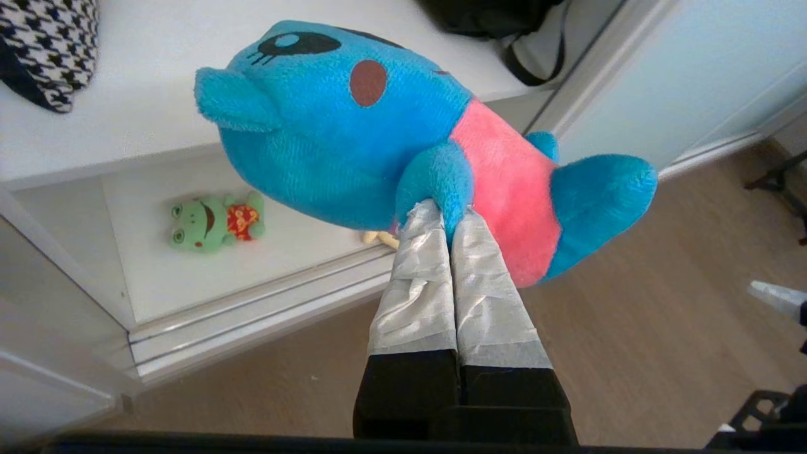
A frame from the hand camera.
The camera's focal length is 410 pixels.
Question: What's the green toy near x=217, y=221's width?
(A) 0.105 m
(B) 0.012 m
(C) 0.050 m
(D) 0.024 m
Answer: (A) 0.105 m

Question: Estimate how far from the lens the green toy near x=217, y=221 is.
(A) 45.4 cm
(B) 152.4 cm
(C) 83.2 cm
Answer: (C) 83.2 cm

